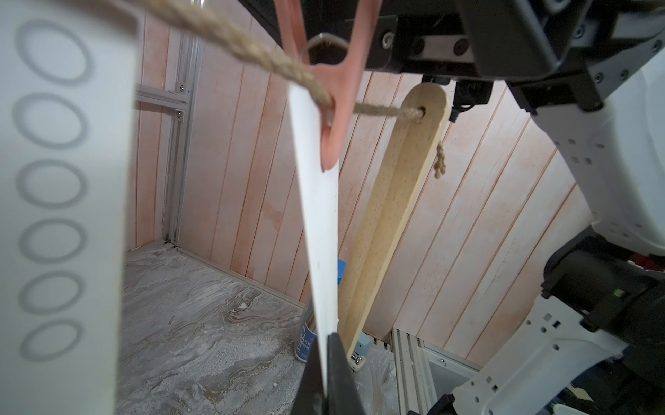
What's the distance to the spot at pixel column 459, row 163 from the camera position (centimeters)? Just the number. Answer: 54
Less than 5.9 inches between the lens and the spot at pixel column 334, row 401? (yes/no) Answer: Yes.
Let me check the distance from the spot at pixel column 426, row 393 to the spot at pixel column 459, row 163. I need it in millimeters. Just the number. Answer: 492
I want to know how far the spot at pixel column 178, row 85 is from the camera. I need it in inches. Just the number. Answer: 23
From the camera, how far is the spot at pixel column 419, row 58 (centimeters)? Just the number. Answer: 11
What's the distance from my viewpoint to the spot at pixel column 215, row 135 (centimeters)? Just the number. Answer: 62
